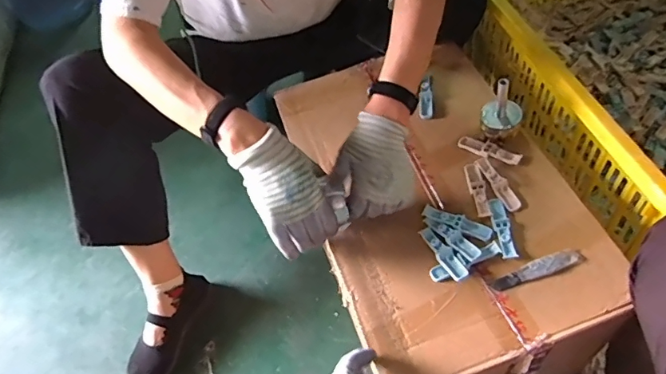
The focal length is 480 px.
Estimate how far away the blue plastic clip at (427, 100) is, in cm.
79.5
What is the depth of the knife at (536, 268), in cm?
62.4
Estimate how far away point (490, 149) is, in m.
0.714
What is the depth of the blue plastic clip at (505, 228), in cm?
64.6
